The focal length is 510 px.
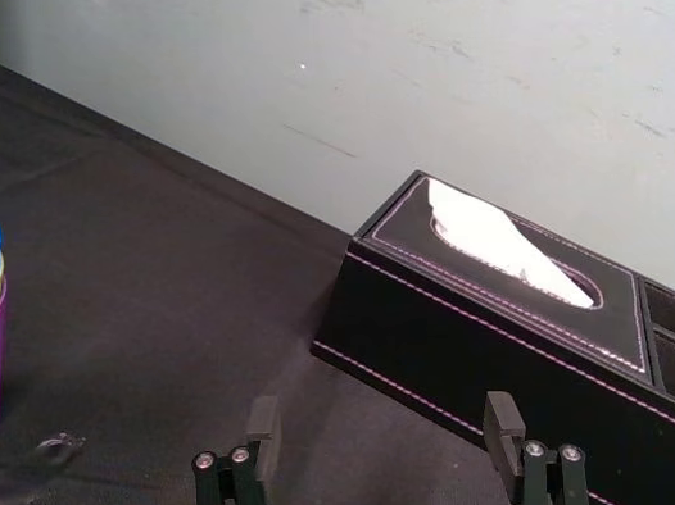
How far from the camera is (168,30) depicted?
73.2cm

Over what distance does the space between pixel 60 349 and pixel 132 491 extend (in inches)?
3.76

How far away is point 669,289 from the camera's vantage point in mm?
338

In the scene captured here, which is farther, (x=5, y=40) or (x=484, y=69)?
(x=5, y=40)

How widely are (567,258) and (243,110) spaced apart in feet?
1.789

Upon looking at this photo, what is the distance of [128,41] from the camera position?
0.769 meters

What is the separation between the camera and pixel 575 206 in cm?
60.4

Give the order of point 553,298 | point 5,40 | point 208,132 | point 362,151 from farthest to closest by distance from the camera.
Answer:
point 5,40 > point 208,132 > point 362,151 > point 553,298

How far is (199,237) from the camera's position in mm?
394

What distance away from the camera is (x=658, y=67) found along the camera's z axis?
0.507 m

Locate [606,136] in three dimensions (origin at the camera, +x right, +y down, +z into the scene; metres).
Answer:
(0.302, -0.131, 0.556)

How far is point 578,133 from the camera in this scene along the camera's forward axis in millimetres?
567

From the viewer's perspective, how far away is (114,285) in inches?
13.03

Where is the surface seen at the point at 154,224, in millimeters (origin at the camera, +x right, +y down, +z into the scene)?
(-140, -21, 391)

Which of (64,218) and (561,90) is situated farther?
(561,90)

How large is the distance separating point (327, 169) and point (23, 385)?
0.524m

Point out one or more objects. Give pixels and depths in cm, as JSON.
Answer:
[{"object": "tissue box", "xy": [512, 333], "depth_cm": 26.2}]

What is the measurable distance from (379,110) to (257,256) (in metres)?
0.342
